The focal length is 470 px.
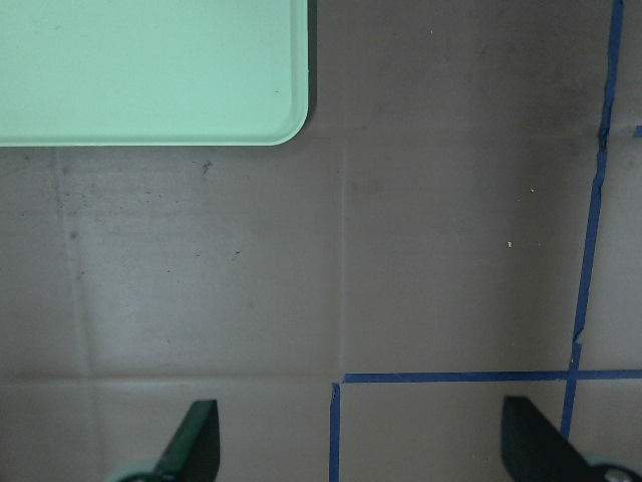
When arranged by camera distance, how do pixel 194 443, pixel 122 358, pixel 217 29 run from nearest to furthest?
pixel 194 443
pixel 217 29
pixel 122 358

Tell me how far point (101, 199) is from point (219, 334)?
160 millimetres

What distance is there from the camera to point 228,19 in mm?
379

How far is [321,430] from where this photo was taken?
462 mm

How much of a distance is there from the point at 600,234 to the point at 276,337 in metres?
0.313

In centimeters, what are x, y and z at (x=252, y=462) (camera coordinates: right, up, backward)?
(-7.0, -22.1, -46.8)

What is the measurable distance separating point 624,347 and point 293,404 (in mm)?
326

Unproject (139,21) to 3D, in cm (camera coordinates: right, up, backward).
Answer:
(-14.8, 17.9, -37.6)

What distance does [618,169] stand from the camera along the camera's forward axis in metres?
0.412

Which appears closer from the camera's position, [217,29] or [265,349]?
[217,29]

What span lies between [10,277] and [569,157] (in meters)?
0.509

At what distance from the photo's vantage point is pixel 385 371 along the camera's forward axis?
0.450m

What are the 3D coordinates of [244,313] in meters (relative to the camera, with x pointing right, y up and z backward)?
(-0.073, -0.066, -0.434)

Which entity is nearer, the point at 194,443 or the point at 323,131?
the point at 194,443

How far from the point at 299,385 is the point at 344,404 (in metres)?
0.049

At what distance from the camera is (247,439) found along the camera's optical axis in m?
0.462

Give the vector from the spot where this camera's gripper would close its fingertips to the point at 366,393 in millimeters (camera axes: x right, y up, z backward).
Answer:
(31, -89, -294)

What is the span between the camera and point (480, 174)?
1.347 feet

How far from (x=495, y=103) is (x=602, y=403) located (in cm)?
31.5

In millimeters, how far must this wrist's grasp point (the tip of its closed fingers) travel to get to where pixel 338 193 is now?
271

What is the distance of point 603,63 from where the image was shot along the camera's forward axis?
392 mm

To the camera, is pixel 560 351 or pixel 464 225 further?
pixel 560 351

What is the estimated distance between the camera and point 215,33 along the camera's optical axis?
1.248 ft

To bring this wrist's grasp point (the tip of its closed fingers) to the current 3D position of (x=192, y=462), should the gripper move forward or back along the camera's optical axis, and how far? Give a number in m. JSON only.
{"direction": "back", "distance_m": 0.042}

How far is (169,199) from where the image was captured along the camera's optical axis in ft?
1.343

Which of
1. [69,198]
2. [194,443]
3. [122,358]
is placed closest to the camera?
[194,443]

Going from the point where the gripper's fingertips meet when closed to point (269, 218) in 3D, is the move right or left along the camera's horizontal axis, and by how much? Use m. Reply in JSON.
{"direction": "left", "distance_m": 0.059}
